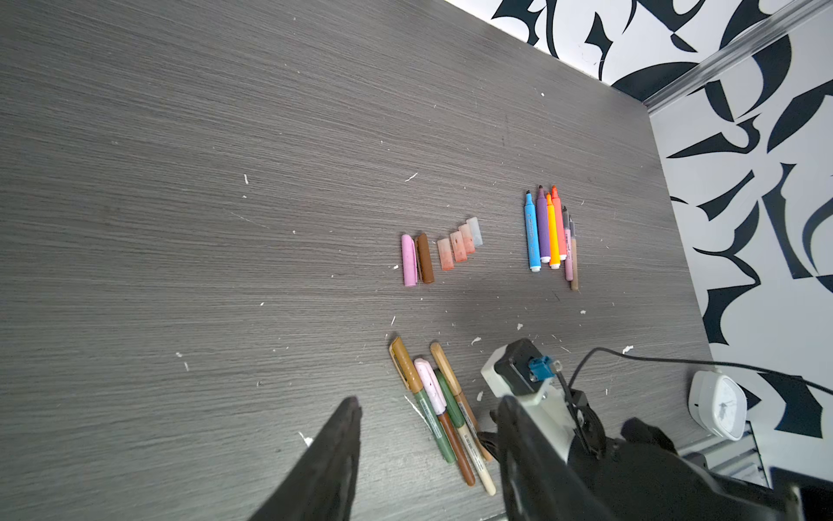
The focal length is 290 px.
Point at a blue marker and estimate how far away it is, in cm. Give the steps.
Location: (533, 248)
Edges: (528, 190), (535, 272)
Size in pixels = √((535 - 528)² + (272 - 190)²) = 82 px
Physical size ≈ 12.3 cm
Distance from the camera = focal length × physical size / size in pixels = 290 × 12.3 / 82 = 43.5 cm
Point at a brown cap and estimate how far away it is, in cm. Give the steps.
Location: (423, 254)
Edges: (420, 235), (428, 283)
Size in pixels = √((428 - 420)² + (283 - 235)²) = 49 px
Physical size ≈ 5.6 cm
Distance from the camera = focal length × physical size / size in pixels = 290 × 5.6 / 49 = 33.1 cm
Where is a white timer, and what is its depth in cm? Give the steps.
Location: (716, 397)
Edges: (689, 397), (746, 411)
Size in pixels = √((746 - 689)² + (411 - 397)²) = 59 px
Physical size ≈ 10.1 cm
Distance from the camera = focal length × physical size / size in pixels = 290 × 10.1 / 59 = 49.6 cm
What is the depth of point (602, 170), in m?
0.597
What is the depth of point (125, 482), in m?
0.214
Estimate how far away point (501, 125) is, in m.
0.494
